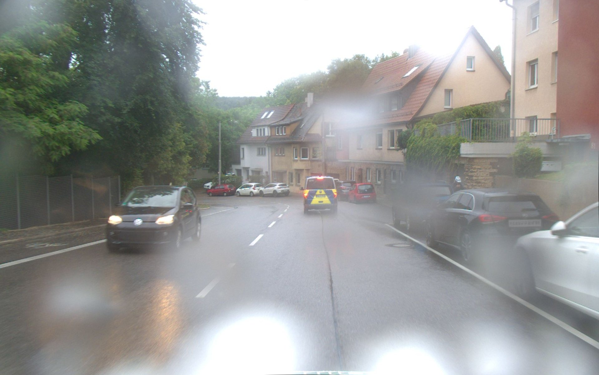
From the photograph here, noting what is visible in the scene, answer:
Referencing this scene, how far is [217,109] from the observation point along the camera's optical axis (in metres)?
76.3

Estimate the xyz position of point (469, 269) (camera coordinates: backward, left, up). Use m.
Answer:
(-9.32, -3.06, -1.50)

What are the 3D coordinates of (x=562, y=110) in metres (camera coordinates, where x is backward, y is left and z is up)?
(-21.19, -10.85, 2.96)

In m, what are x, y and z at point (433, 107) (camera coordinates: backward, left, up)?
(-37.09, -9.53, 5.43)

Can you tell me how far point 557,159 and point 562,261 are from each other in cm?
1701

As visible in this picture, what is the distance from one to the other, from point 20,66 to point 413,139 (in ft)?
74.7

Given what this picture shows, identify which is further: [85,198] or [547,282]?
[85,198]

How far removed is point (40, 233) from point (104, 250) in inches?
179

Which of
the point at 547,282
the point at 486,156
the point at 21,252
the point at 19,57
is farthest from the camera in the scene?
the point at 486,156

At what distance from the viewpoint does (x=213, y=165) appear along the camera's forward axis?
76.0 meters

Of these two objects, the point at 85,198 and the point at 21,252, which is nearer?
the point at 21,252

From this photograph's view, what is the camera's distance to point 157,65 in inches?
724

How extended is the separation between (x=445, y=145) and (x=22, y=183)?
1738 cm

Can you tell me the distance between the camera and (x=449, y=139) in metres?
23.3

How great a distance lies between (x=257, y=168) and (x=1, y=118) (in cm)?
5327

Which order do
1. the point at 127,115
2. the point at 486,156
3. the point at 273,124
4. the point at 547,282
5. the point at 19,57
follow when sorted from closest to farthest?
the point at 547,282
the point at 19,57
the point at 127,115
the point at 486,156
the point at 273,124

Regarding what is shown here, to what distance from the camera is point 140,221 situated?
38.0ft

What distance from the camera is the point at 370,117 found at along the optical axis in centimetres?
4519

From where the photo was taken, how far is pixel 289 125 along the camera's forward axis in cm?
6115

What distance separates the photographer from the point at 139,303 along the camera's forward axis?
6.52 meters

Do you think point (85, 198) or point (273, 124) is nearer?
point (85, 198)

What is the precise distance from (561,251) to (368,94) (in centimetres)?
4164

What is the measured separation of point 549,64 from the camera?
25.0 m
